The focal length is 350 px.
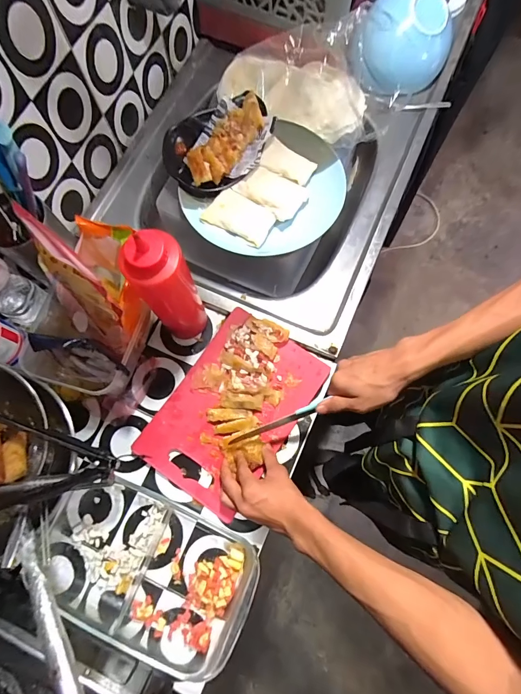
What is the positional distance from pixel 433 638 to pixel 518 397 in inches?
8.46

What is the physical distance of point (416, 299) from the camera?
1400mm

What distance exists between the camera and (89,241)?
0.479m

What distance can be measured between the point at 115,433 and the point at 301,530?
307 mm

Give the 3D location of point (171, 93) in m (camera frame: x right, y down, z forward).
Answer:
(-0.170, -0.479, 0.672)

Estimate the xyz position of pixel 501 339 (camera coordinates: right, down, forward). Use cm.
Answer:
(24.4, -0.7, 35.8)

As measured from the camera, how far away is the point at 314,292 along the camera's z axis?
0.600 meters

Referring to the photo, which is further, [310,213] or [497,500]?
[310,213]

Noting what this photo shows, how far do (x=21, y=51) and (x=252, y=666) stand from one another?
149.6cm

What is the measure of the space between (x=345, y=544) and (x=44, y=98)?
0.671 meters

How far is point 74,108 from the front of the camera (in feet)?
1.670

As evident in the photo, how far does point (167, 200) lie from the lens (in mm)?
589

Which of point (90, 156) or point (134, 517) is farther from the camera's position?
point (90, 156)

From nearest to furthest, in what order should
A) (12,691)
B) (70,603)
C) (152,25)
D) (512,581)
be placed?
(512,581)
(12,691)
(70,603)
(152,25)

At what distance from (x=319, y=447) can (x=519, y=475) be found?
100.3 cm

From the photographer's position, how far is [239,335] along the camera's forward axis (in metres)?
0.540

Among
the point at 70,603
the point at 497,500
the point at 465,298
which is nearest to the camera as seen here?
the point at 497,500

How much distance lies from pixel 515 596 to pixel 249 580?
0.293 meters

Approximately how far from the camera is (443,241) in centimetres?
149.8

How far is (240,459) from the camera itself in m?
0.485

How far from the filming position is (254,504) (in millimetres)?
425

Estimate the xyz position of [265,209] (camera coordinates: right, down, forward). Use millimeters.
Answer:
(7, -216, 553)

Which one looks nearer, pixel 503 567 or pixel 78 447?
pixel 503 567
